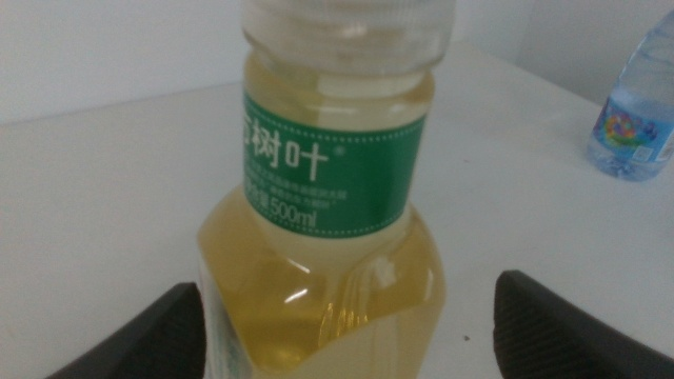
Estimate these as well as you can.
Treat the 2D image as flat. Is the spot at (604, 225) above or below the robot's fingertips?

Above

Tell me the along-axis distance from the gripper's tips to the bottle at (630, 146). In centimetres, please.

27.6 centimetres

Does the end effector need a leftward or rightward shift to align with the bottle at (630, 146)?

Right

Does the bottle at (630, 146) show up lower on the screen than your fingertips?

No

